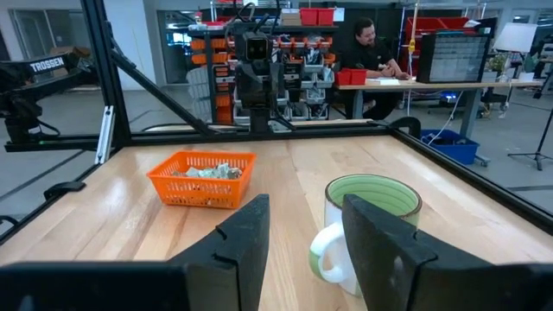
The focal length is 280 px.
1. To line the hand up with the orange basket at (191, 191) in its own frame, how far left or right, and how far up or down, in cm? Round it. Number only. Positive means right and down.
-14, 14
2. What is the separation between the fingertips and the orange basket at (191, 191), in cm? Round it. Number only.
35
